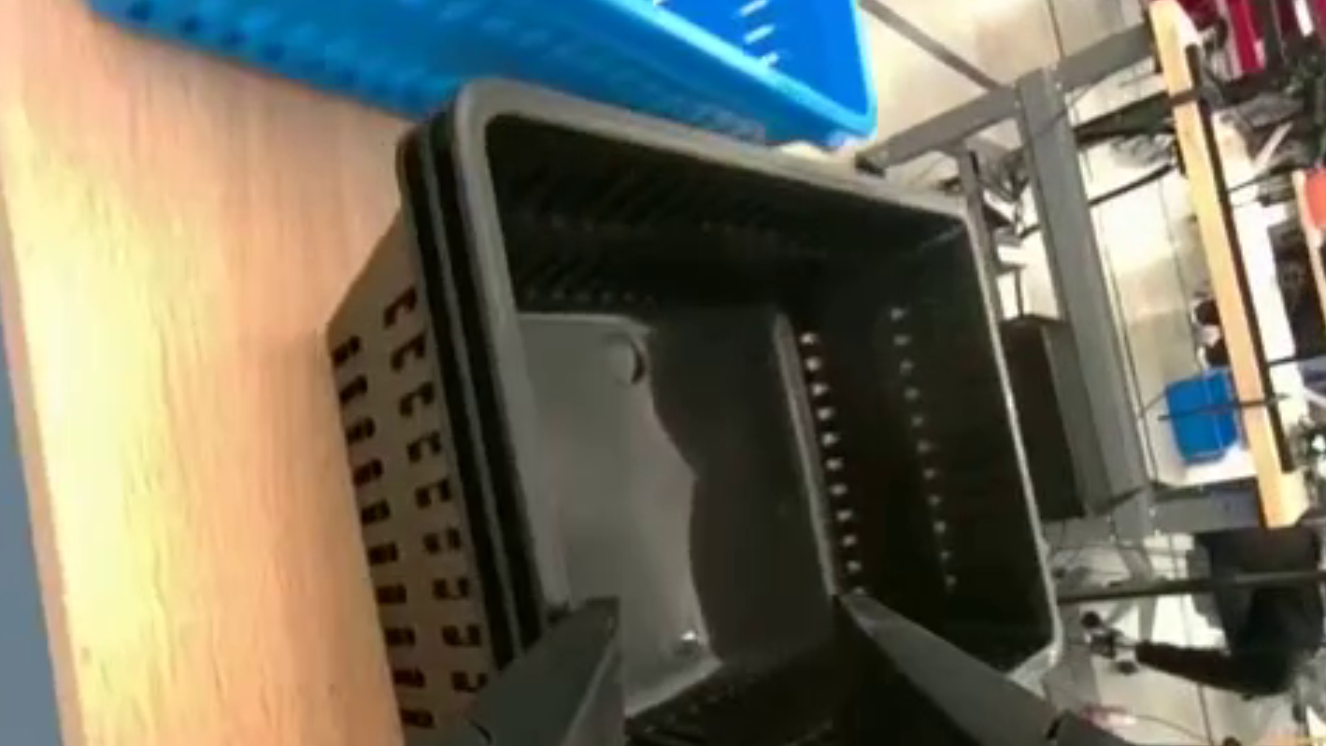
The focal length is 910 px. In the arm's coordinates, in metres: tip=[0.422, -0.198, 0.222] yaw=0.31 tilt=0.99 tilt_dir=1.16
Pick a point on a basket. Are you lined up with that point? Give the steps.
Basket: pixel (772, 26)
Spot straight below the gripper: (384, 674)
Gap right in the picture: about 0.068 m
Gap up in the picture: about 0.163 m
Picture right, in the arm's axes = (cos(yaw), sin(yaw)) = (cos(0.31), sin(0.31)) = (0.952, 0.305)
Picture up, in the arm's axes = (-sin(yaw), cos(yaw)) = (-0.305, 0.952)
Move = gap right * picture right + gap up * picture up = 0.068 * (0.952, 0.305) + 0.163 * (-0.305, 0.952) = (0.015, 0.176) m
New position = tip + move = (0.422, -0.198) + (0.015, 0.176) = (0.437, -0.022) m
Distance to move = sqrt(0.015^2 + 0.176^2) = 0.177 m
Lined up (within 0.02 m)? 0.177 >= 0.02, so no
